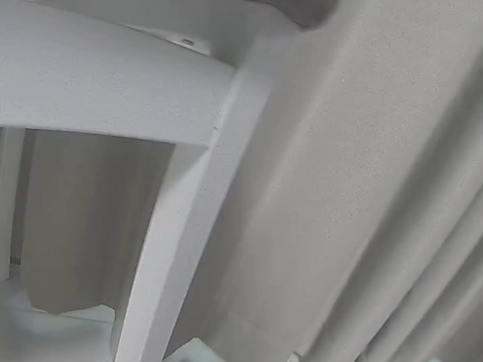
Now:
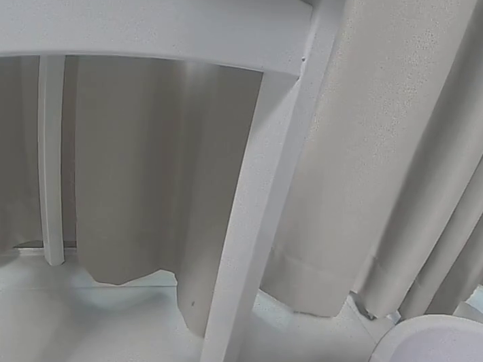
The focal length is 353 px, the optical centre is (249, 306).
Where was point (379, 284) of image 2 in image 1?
[324, 351]
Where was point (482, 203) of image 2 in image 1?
[440, 285]
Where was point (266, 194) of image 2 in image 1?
[167, 267]
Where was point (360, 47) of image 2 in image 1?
[332, 109]
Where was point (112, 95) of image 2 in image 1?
hidden
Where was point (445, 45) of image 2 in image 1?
[422, 118]
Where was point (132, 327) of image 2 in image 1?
[60, 360]
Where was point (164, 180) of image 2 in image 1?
[113, 216]
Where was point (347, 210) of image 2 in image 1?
[296, 275]
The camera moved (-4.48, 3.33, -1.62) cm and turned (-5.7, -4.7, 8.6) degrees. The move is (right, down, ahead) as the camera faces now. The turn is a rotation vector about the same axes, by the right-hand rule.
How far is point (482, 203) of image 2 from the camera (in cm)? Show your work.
Match in image 1: (440, 285)
Lens distortion: too large to triangulate
Depth by eye ≈ 43.5 cm
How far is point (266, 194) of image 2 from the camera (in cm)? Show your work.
Match in image 1: (167, 267)
Lens distortion: small
Corrected for the turn = (167, 267) rotated by (5.7, 4.7, -8.6) degrees = (188, 243)
Shift in x = 188 − 266 = -78 px
Pixels from centre = 188 − 249 = -61 px
Depth = (focal length × move right − pixels from centre × move ahead) ÷ shift = (353 × (-4.48) − (-61) × (-1.62)) ÷ (-78) = (-1581.44 − 98.82) ÷ (-78) = -1680.26 ÷ (-78) = 21.5 cm
